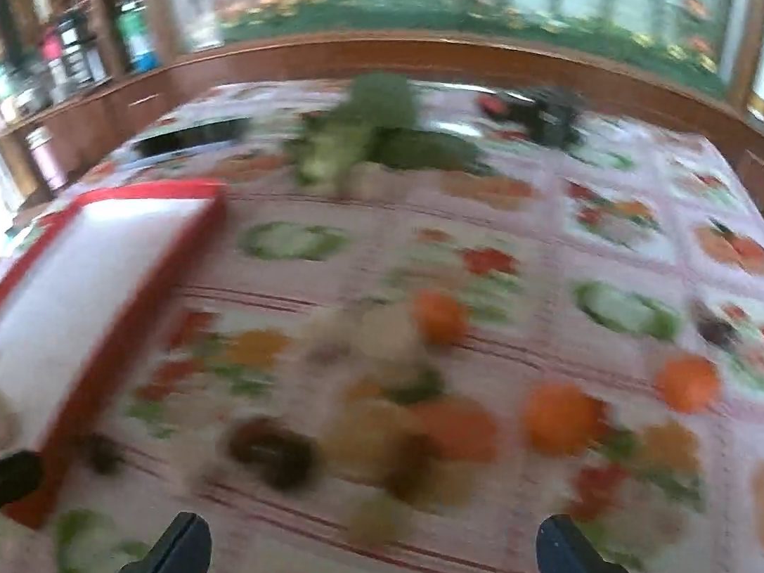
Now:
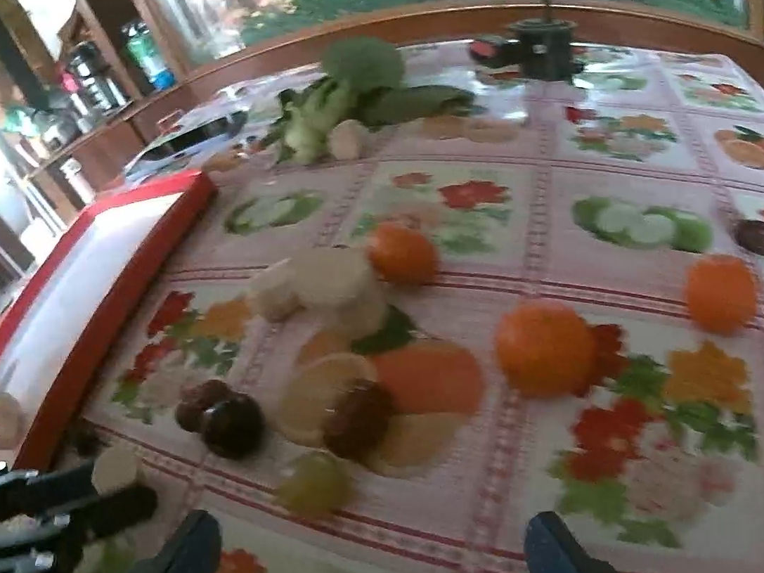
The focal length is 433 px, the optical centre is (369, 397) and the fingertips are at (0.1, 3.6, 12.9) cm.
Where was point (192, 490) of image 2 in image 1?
[238, 518]
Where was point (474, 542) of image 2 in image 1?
[500, 567]
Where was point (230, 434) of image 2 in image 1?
[285, 469]
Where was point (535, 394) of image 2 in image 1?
[543, 452]
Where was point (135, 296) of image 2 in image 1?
[149, 306]
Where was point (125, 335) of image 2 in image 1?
[137, 346]
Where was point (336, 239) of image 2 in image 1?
[365, 286]
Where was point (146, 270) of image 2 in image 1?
[162, 280]
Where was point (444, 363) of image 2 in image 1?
[469, 419]
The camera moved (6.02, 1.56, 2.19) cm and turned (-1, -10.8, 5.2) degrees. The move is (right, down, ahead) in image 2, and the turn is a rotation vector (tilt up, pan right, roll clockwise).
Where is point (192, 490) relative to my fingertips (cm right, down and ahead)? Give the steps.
Same point in image 1: (238, 518)
Lens distortion: significant, but it mostly cancels in the depth
Corrected for the turn = (238, 518) rotated by (1, 10.8, -5.2) degrees = (334, 513)
Shift in x = 334 - 192 = 142 px
Pixels from centre = 334 - 369 = -35 px
Depth = (focal length · move right - pixels from centre · move ahead) / shift = (433 · 6.02 - (-35) · 2.19) / 142 = (2606.66 - (-76.65)) / 142 = 2683.31 / 142 = 18.9 cm
Right of the camera ≈ -8.4 cm
Down from the camera ≈ 4.4 cm
From the fingertips = (right, down, depth) - fingertips = (-8.4, 4.4, 18.9) - (0.1, 3.6, 12.9) = (-8.5, 0.8, 6.0) cm
Between the fingers? no
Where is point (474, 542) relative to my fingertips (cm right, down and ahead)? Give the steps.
Same point in image 1: (500, 567)
Lens distortion: too large to triangulate
Depth by eye ≈ 13.8 cm
Right of the camera ≈ 3.6 cm
Down from the camera ≈ 4.9 cm
From the fingertips = (right, down, depth) - fingertips = (3.6, 4.9, 13.8) - (0.1, 3.6, 12.9) = (3.5, 1.3, 0.9) cm
Between the fingers? maybe
